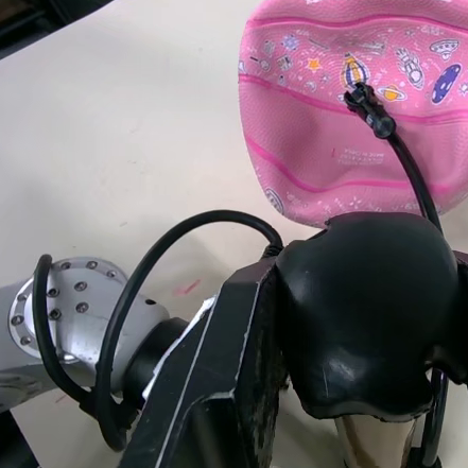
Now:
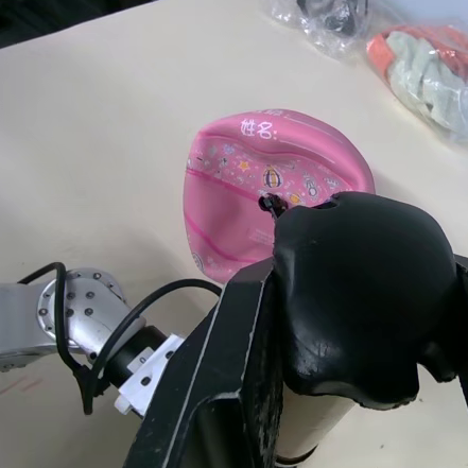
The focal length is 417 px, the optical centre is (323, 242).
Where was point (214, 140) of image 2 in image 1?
[270, 30]
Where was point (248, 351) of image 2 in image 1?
on the gripper
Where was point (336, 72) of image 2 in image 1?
out of view
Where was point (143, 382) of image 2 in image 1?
hidden
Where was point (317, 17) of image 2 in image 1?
out of view
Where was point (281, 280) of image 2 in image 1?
on the gripper
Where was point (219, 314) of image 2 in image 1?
on the gripper
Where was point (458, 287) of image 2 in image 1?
on the gripper
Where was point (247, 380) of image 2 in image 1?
on the gripper
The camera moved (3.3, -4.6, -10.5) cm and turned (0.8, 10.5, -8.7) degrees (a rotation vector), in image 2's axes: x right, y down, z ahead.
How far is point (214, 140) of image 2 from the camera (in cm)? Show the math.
Same point in image 1: (270, 30)
Lens distortion: small
Without the rotation = (270, 30) rotated by (-0.8, -10.5, 8.7) degrees = (224, 19)
Disparity in y = 19 - 140 = -121 px
Pixels from centre = 19 - 242 = -223 px
Depth = (focal length * move down - pixels from centre * move ahead) / disparity = (417 * (-4.6) - (-223) * (-10.5)) / (-121) = (-1918.2 - 2341.5) / (-121) = -4259.7 / (-121) = 35.2 cm
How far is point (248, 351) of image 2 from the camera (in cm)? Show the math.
Same point in image 1: it moves with the camera, so can't triangulate
Depth ~ 6.0 cm
